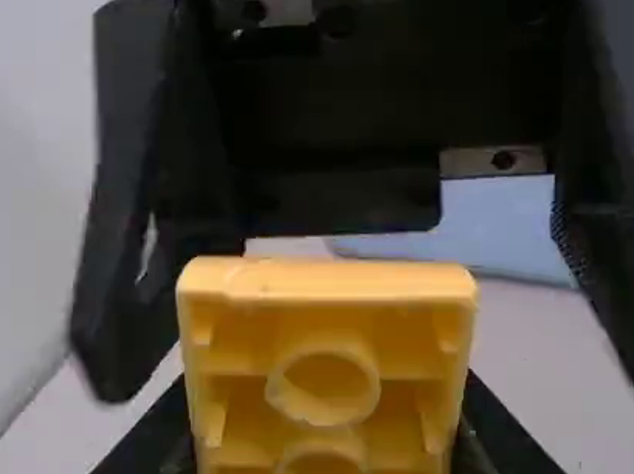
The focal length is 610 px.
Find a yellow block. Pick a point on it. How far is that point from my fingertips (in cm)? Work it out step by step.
Where the fingertips would meet: pixel (324, 389), depth ≈ 9.5 cm
Yellow block: pixel (327, 366), depth ≈ 6.9 cm
Forward = object depth - fingertip depth = 6.9 - 9.5 = -2.6 cm
Right of the fingertips ≈ 0.0 cm
Down from the fingertips ≈ -1.2 cm
Total distance = √(forward² + right² + down²) = √((-2.6)² + 0.0² + (-1.2)²) = 2.9 cm
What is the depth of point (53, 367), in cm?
49.8
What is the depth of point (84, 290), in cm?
8.3
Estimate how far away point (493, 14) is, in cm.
12.5
